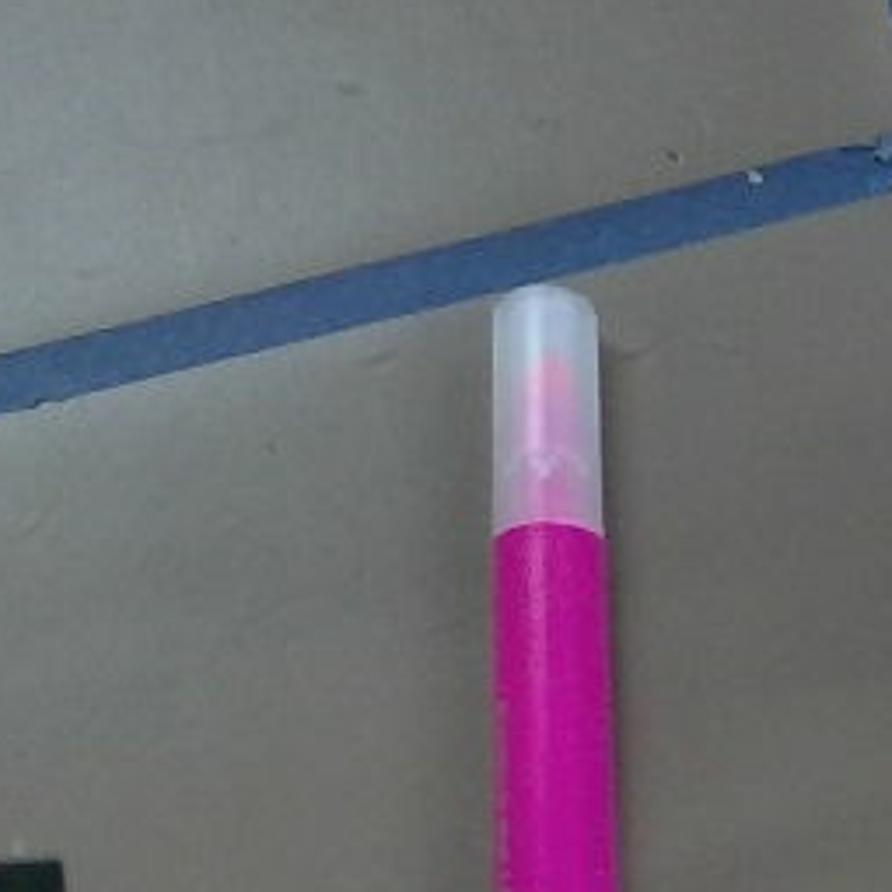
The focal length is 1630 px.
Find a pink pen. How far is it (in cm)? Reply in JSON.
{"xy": [550, 561], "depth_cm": 22.0}
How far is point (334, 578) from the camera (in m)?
0.233
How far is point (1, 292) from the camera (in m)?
0.258
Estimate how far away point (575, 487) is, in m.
0.225
